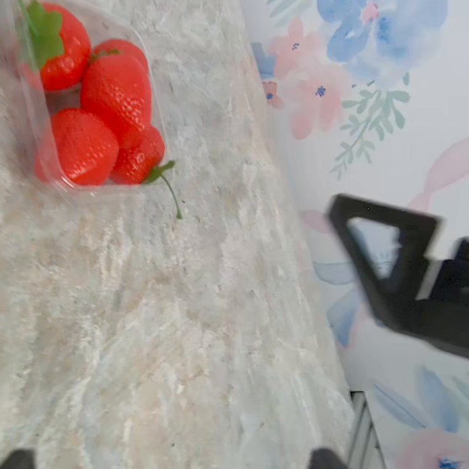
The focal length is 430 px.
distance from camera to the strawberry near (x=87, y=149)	20.2 centimetres.
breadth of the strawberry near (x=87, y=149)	3.0 centimetres.
